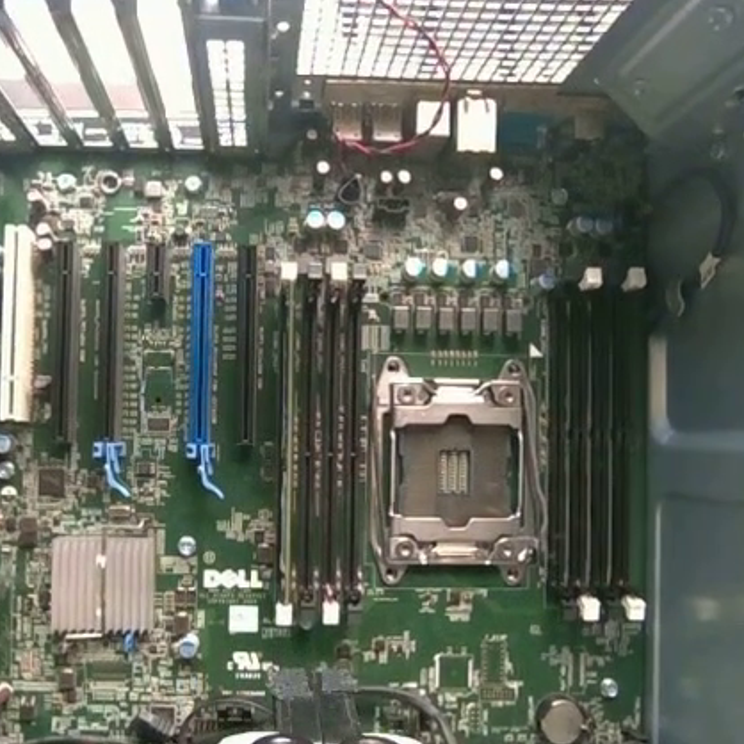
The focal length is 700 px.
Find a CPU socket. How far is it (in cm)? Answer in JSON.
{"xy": [447, 438], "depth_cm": 32.0}
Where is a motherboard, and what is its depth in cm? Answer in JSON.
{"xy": [308, 406], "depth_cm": 32.0}
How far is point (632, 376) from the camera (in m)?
0.326
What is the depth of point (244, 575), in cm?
31.8
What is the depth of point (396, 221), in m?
0.326
